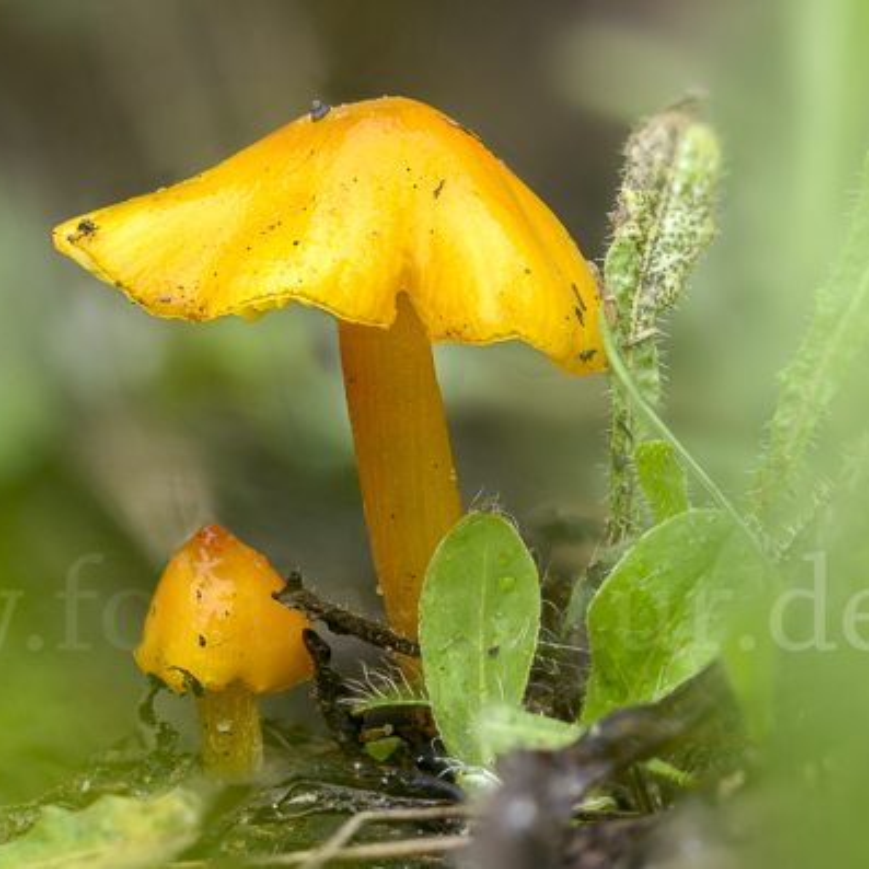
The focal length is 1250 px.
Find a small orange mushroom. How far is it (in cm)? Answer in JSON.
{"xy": [371, 270], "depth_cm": 8.8}
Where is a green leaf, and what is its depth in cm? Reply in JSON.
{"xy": [478, 629], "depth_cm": 8.9}
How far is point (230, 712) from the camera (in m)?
0.108
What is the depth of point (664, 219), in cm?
10.4
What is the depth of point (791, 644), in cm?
7.1
